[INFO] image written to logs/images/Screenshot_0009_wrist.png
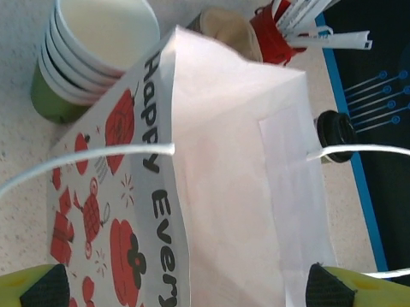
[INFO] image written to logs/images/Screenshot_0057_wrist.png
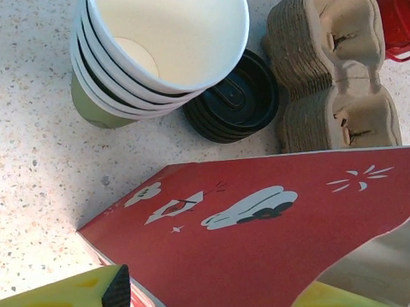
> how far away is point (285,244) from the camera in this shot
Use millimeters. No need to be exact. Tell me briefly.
About 100 mm.
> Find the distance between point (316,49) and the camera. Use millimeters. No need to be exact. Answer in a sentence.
The camera is 319 mm from point (316,49).
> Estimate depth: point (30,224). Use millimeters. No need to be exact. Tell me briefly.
Looks like 271 mm.
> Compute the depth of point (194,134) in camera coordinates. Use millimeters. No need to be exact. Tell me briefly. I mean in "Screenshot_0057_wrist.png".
358 mm from the camera.
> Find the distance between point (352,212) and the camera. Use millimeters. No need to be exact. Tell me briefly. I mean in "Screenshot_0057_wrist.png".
About 99 mm.
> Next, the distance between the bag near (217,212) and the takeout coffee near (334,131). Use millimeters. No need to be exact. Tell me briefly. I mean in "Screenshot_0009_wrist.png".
Just about 310 mm.
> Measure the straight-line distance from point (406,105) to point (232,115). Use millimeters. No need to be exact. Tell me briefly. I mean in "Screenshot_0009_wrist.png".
Roughly 654 mm.
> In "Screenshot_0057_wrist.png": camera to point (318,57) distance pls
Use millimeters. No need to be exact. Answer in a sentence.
I'd estimate 321 mm.
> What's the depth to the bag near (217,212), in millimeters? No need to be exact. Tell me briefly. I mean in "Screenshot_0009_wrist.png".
About 308 mm from the camera.
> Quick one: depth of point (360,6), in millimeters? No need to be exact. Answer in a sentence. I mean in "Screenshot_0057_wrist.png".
It's roughly 368 mm from the lens.
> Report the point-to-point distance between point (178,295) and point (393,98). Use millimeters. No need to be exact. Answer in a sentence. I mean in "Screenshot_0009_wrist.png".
That's roughly 796 mm.
